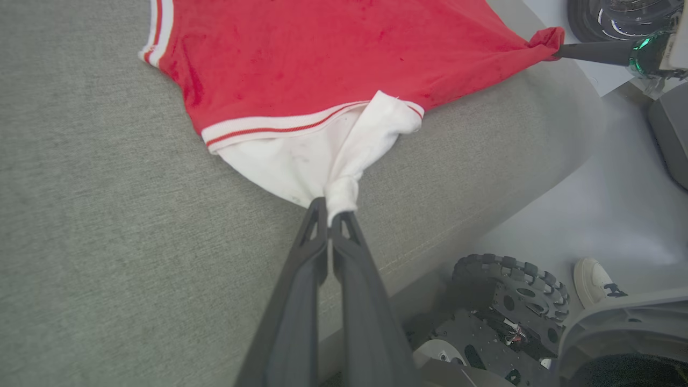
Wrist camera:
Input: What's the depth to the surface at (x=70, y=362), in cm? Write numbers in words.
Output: twelve centimetres
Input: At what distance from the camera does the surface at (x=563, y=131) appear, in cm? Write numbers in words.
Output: thirty-seven centimetres
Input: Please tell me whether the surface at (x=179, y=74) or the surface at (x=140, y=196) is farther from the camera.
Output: the surface at (x=179, y=74)
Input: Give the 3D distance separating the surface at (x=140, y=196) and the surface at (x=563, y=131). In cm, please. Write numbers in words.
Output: forty-nine centimetres
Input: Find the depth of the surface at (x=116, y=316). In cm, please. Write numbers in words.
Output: thirteen centimetres
